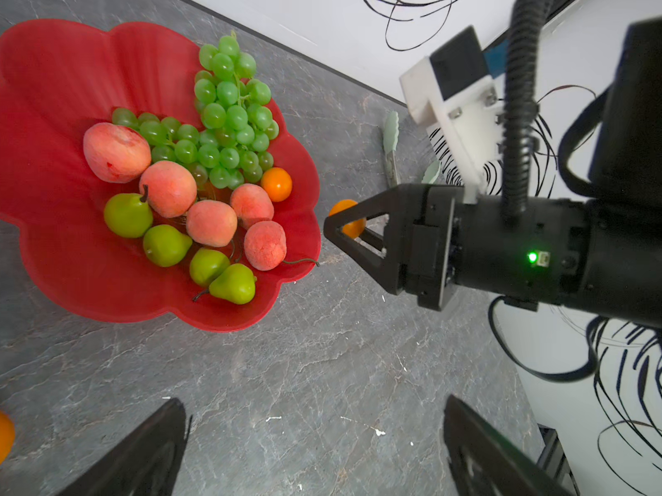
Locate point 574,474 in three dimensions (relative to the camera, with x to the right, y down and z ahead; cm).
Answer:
(47.6, 41.7, 56.8)

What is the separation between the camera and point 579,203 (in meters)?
0.151

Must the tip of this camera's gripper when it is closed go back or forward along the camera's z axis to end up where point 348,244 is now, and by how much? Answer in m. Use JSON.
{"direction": "forward", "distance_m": 0.118}

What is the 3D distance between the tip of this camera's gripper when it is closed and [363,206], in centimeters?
13.3

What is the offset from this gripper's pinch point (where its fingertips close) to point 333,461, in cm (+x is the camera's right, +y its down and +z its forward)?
(0.7, 14.1, 17.0)

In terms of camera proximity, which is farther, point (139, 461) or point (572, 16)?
point (572, 16)

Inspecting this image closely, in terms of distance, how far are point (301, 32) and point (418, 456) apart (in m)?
0.603

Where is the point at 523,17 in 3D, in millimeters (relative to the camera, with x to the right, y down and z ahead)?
(71, -81, 109)

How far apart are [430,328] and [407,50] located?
1.643 ft

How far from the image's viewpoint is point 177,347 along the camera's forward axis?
0.213m

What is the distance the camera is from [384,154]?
0.524m

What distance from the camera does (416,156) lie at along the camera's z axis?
23.93 inches

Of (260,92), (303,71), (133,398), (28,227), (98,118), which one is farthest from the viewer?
(303,71)

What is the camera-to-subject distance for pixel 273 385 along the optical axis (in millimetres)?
252

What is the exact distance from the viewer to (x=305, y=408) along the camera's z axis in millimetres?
265

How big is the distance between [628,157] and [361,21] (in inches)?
19.43

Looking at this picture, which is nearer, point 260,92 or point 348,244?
point 348,244

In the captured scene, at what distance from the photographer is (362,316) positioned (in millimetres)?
352

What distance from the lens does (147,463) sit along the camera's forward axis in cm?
7.0

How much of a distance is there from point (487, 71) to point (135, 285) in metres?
0.253

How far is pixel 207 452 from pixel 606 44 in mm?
810

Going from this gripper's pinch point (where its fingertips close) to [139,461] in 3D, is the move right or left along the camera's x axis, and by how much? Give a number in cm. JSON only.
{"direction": "left", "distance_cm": 4.3}

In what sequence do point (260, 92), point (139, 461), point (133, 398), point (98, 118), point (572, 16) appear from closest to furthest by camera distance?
point (139, 461), point (133, 398), point (98, 118), point (260, 92), point (572, 16)

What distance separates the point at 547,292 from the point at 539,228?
0.104ft

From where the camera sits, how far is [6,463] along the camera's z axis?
0.467ft

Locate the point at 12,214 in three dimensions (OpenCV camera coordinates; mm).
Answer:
(-177, -18, 144)
